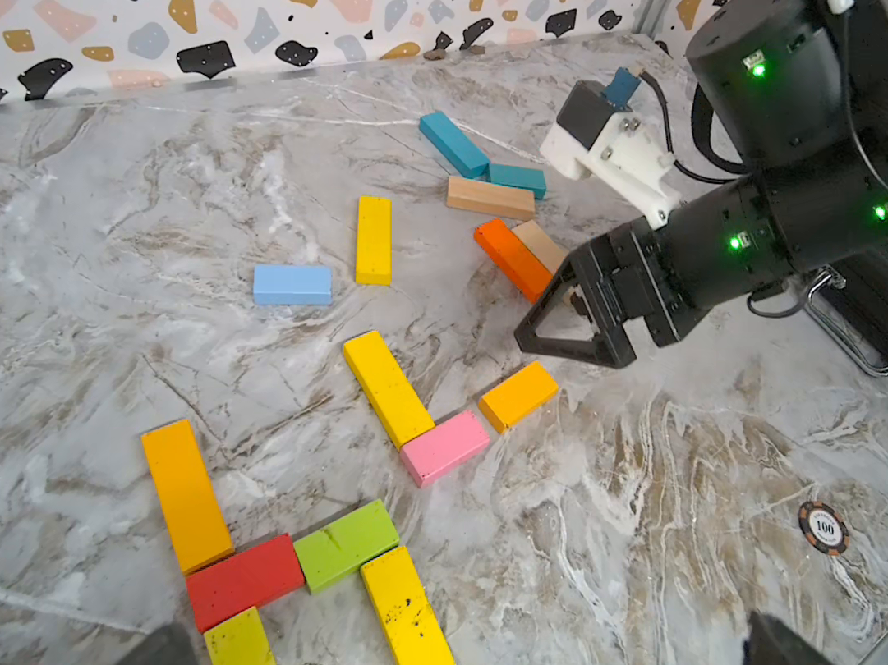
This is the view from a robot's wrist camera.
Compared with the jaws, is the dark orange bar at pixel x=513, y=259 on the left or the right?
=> right
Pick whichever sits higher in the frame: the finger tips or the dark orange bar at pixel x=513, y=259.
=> the dark orange bar at pixel x=513, y=259
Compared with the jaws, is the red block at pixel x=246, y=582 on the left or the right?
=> left
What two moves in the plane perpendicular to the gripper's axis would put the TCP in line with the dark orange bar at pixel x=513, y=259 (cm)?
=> 4.3 right and 8.3 down
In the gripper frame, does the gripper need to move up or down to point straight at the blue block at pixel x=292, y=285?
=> down
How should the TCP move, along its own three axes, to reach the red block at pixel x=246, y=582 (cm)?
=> 12.8 left, 17.6 down and 16.3 forward
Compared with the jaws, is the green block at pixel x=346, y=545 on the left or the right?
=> left
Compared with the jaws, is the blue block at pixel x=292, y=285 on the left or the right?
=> left
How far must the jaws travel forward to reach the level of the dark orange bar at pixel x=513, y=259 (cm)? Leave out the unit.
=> 42.0
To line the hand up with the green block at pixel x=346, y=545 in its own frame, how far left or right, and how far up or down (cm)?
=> 7.5 left and 17.5 down
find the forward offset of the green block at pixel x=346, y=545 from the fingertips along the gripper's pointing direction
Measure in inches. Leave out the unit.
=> 7.4
